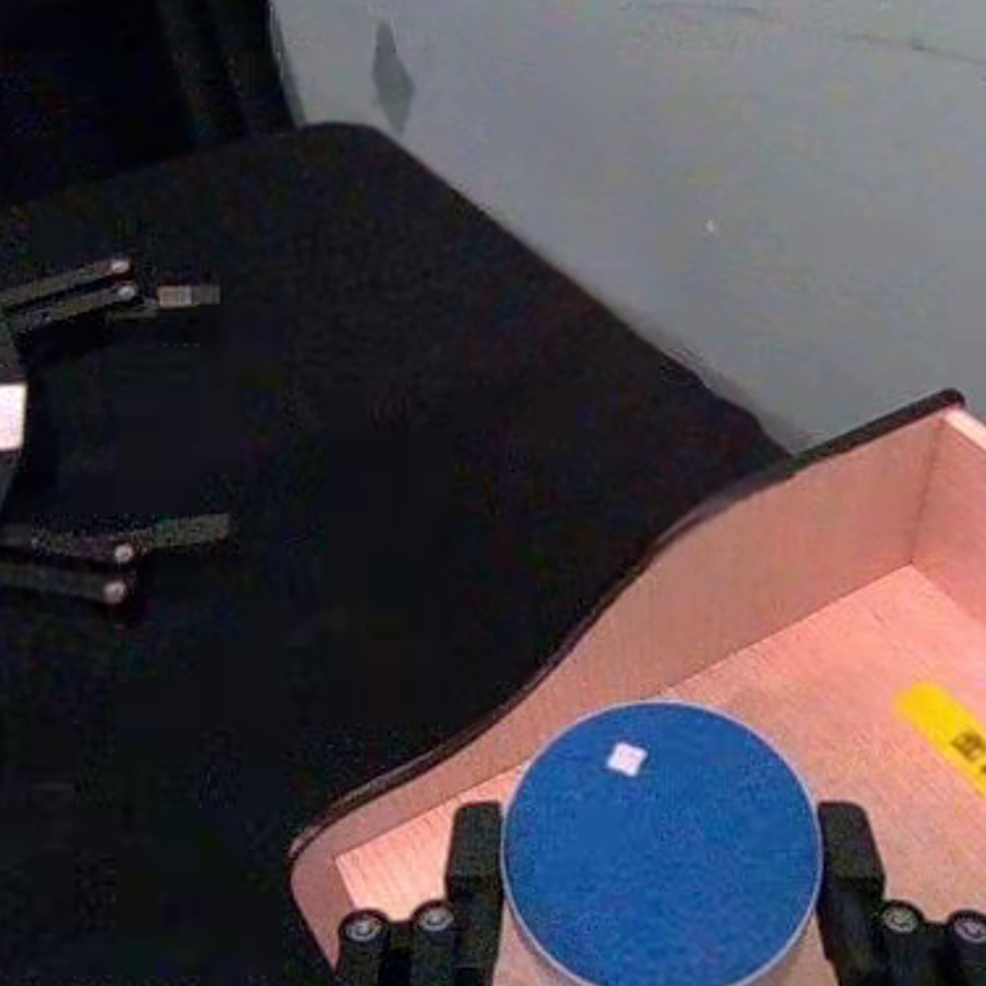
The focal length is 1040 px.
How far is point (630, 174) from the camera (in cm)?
49.0
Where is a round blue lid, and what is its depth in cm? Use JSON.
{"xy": [662, 853], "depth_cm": 15.1}
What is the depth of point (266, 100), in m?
0.86
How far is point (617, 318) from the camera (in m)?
0.54
